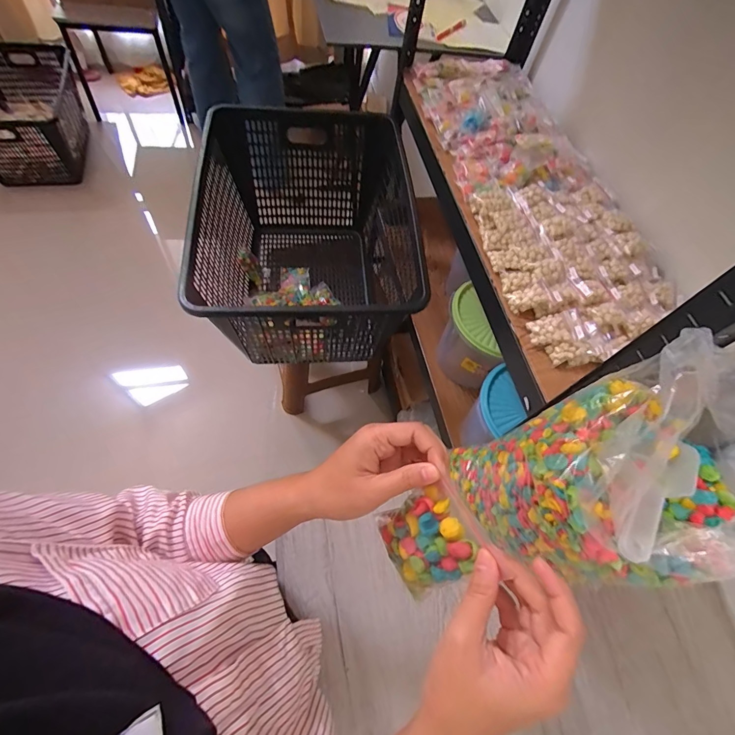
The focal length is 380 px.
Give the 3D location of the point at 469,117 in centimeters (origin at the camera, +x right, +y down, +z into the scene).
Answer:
(21.1, -51.5, 79.4)

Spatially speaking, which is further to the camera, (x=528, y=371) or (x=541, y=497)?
(x=528, y=371)

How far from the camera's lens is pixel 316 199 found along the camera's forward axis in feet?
3.603

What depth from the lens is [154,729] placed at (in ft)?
0.517

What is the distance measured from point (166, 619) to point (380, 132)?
3.624ft

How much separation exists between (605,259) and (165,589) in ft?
2.435

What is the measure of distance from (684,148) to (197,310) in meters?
1.049

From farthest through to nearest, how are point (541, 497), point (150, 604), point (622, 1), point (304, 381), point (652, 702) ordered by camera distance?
point (304, 381) > point (622, 1) > point (652, 702) > point (541, 497) > point (150, 604)

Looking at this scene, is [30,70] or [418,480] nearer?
[418,480]

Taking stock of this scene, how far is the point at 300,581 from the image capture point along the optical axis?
0.473 metres

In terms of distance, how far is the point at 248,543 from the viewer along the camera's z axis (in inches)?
12.36

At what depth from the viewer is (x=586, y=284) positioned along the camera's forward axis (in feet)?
2.012

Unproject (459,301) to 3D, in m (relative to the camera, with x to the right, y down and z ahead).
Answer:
(0.205, -0.146, 0.857)

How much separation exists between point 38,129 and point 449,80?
64.31 inches

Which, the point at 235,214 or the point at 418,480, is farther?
the point at 235,214

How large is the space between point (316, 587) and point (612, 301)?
0.587 m

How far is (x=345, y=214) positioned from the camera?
3.754 ft

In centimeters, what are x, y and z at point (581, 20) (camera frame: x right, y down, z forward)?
(48.1, -77.9, 86.3)

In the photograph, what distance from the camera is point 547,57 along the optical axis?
937 mm

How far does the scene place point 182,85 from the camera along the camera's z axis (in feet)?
6.947

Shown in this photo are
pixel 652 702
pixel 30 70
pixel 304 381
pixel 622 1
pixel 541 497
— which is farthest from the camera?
pixel 30 70

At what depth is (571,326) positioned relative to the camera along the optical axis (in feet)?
1.871

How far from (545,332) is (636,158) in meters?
0.608
